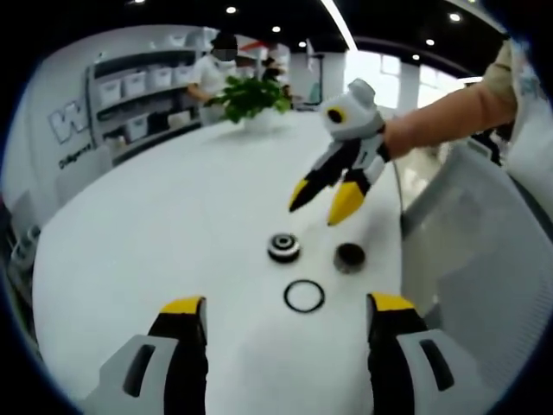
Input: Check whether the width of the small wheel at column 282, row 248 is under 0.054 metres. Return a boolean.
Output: True
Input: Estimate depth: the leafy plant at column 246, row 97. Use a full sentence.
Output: The z-distance from the camera to the leafy plant at column 246, row 97 is 0.674 metres.
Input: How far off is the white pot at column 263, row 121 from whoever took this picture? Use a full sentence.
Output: In this image, the depth of the white pot at column 263, row 121 is roughly 0.774 metres.
